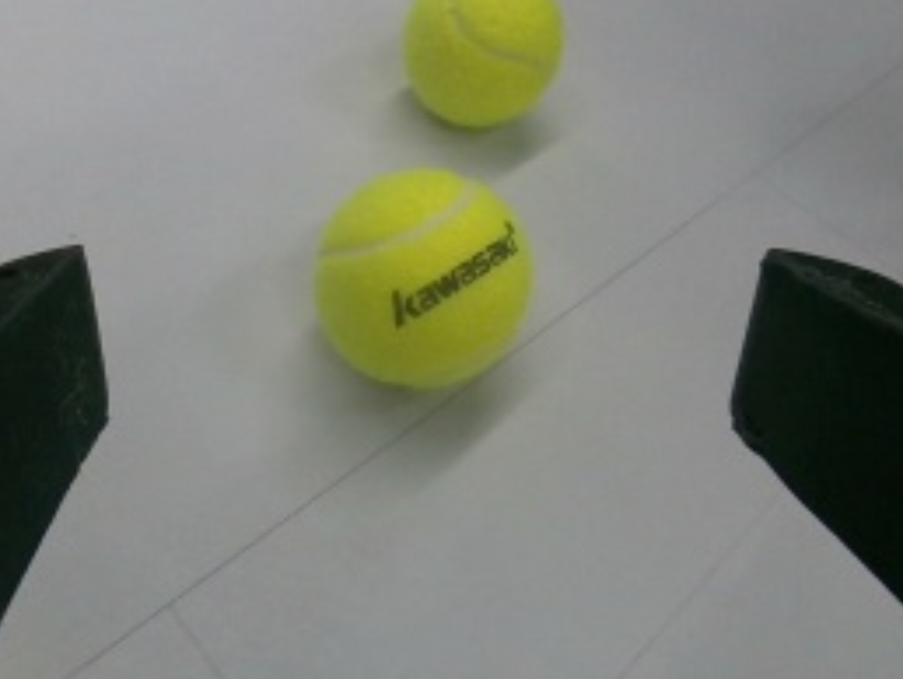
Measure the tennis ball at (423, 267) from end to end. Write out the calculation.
Physical size ≈ 6.3 cm
Opposite edges: (423, 169), (423, 386)
Apparent size = 386 - 169 = 217 px
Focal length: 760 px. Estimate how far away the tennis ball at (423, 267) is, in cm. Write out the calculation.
Depth = focal length * physical size / apparent size = 760 * 6.3 / 217 = 22.1 cm
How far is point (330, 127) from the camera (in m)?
0.324
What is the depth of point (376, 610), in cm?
20.7
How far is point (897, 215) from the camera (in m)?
0.338
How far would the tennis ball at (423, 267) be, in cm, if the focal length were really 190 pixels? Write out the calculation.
Depth = focal length * physical size / apparent size = 190 * 6.3 / 217 = 5.5 cm
